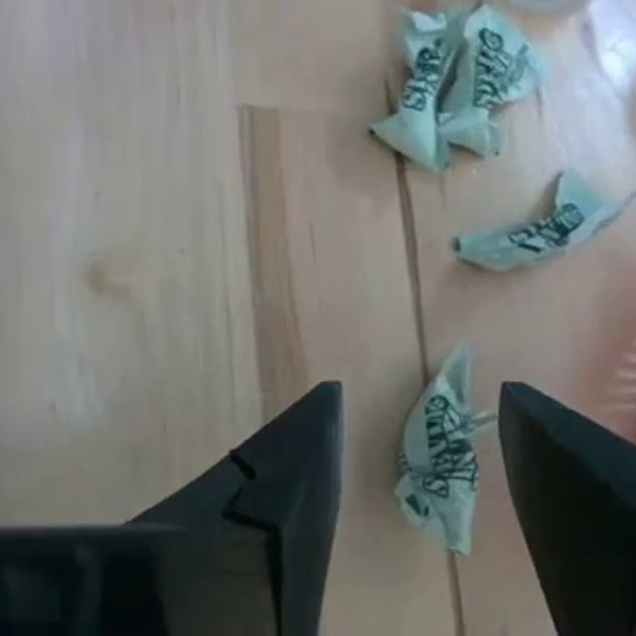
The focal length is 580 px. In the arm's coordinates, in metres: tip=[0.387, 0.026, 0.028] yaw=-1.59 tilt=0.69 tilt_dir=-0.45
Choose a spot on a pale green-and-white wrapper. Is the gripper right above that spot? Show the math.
Pale green-and-white wrapper: at (437, 492)
Going straight down, the gripper lands at: (369, 425)
Offset right in the image ≈ 0.013 m
Offset up in the image ≈ -0.016 m
Image right, in the arm's axes = (cos(yaw), sin(yaw)) = (cos(-1.59), sin(-1.59)) = (-0.019, -1.000)
Image up, in the arm's axes = (-sin(yaw), cos(yaw)) = (1.000, -0.019)
Move = offset right × image right + offset up × image up = 0.013 × (-0.019, -1.000) + (-0.016) × (1.000, -0.019) = (-0.016, -0.013) m
New position = tip + move = (0.387, 0.026) + (-0.016, -0.013) = (0.371, 0.013) m
Distance to move = √((-0.016)² + (-0.013)²) = 0.021 m
Lined up (within 0.02 m)? 0.021 ≥ 0.02, so no
